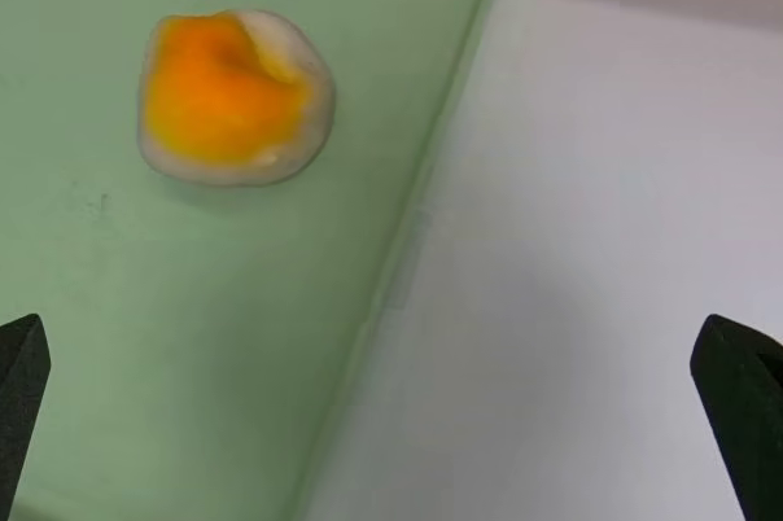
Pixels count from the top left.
(1) Estimate the orange-and-white bun @ (239, 84)'s real width, not how big it looks in the image. No need to be exact.
Solution: The physical width of the orange-and-white bun @ (239, 84) comes out to 6cm.
